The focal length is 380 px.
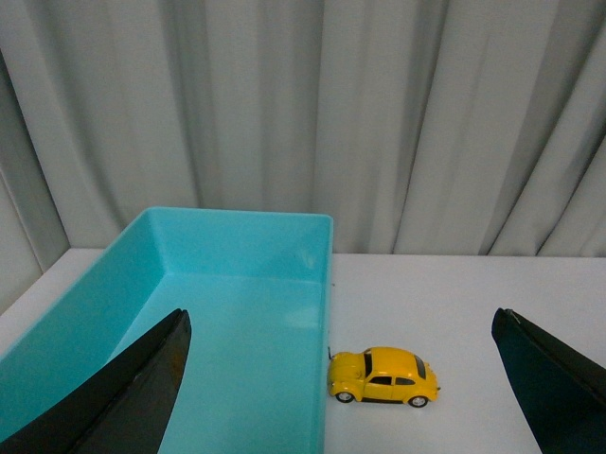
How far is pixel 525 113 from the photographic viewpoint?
17.29 inches

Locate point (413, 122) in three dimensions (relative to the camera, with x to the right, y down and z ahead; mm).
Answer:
(136, -135, 463)

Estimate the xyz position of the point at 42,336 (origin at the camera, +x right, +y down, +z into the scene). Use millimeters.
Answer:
(-217, 87, 312)

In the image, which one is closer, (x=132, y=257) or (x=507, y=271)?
(x=132, y=257)

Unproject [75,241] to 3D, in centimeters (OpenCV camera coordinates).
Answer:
(-35.2, 1.4, 58.0)

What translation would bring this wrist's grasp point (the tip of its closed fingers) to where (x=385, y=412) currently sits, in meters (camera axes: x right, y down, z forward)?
(0.070, 0.150, 0.256)

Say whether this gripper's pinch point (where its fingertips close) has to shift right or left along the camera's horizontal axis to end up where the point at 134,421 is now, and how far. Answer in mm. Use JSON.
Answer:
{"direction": "left", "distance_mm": 42}

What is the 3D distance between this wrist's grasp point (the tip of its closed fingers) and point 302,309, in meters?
0.377

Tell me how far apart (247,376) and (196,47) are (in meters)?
0.366

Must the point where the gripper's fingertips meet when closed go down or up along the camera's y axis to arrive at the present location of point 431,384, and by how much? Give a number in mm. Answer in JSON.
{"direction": "down", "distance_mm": 122}

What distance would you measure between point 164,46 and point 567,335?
1.888ft

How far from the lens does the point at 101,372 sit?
7.3 centimetres

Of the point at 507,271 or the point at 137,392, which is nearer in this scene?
the point at 137,392

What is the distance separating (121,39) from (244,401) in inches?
15.88

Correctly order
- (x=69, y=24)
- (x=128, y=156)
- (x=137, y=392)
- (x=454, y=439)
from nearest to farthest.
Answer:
(x=137, y=392), (x=454, y=439), (x=69, y=24), (x=128, y=156)

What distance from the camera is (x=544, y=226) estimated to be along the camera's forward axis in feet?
1.822

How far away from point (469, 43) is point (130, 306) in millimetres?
476

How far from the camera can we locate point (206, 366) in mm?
396

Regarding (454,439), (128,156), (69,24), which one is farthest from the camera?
(128,156)

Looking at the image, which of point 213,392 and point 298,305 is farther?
point 298,305

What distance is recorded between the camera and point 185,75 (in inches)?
17.47

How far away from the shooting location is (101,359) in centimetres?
38.7

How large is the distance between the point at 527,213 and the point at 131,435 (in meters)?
0.583

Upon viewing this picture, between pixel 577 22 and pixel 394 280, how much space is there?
1.180ft

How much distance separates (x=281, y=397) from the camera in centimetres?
36.6

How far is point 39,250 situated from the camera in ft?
1.716

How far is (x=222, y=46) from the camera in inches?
16.13
